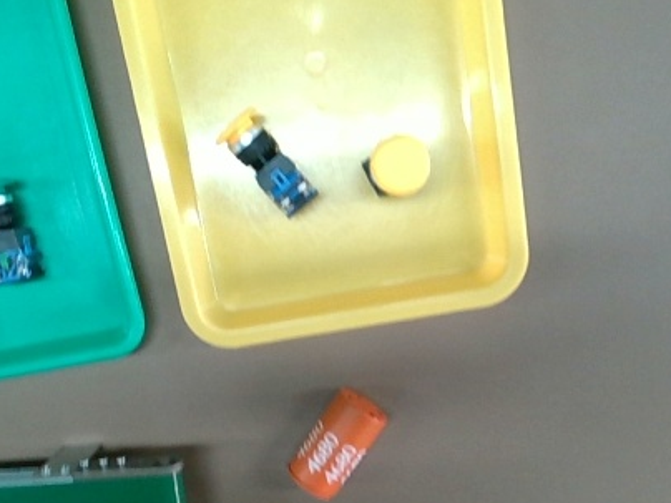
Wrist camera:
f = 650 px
Prompt: Can you estimate how wide the orange can near <349, 425> actually is (centimetres)?
Response: Roughly 4.4 centimeters.

Prompt: Give the depth of the orange can near <349, 425> relative to the camera. Give it in centimetres.
Response: Estimated at 49.9 centimeters.

Prompt: I need the length of the orange can near <349, 425>. Give it in centimetres.
Response: Estimated 8.7 centimeters.

Prompt: depth of the yellow tray
Give it in centimetres.
Response: I'd estimate 46.6 centimeters.

Prompt: Quick check: how far is the yellow tray near <357, 43> from the orange can near <349, 425> (centimetres)?
Response: My estimate is 28.4 centimeters.

